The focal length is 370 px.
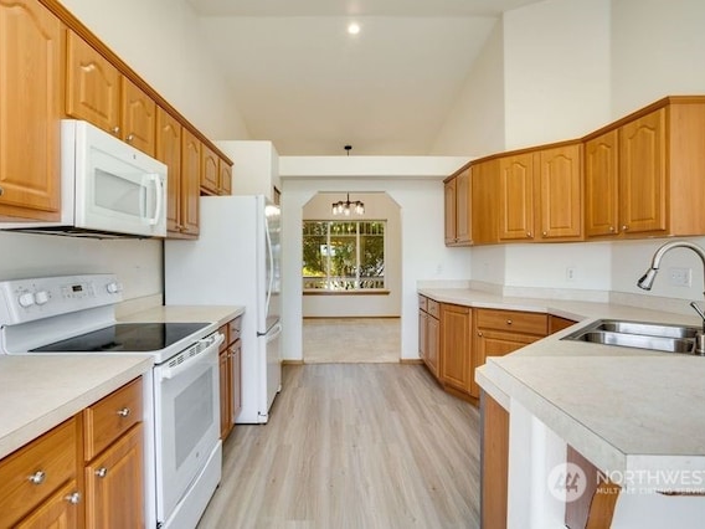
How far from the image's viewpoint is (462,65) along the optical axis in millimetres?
4221

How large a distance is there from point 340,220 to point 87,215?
688 centimetres

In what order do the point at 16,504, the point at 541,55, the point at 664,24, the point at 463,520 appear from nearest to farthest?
the point at 16,504
the point at 463,520
the point at 664,24
the point at 541,55

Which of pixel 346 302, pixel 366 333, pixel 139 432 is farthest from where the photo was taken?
pixel 346 302

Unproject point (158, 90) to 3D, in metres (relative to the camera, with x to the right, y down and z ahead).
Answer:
(-1.42, -1.27, 2.69)

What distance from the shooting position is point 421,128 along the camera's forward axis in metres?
5.62

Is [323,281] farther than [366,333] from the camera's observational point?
Yes

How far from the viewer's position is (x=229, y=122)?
4.43 m

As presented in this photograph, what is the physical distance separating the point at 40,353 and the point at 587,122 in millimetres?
4007

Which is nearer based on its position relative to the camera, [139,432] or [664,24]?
[139,432]

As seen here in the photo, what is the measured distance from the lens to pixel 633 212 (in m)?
2.41

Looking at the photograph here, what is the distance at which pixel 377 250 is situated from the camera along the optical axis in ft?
27.5

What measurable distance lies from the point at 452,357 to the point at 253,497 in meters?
2.09

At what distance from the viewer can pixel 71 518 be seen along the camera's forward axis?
989 millimetres

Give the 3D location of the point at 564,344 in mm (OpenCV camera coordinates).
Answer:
(878, 332, 1568)

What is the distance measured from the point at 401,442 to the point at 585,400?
2.09m

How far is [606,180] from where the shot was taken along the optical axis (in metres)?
2.67

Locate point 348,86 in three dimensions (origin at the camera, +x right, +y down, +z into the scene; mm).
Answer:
(-56, -2166, 4531)

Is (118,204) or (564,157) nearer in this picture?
(118,204)

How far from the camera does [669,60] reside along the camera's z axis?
2.49 meters

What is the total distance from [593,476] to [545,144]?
2.95 meters

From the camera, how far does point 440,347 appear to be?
12.0ft

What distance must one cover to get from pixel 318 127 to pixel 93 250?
13.5ft
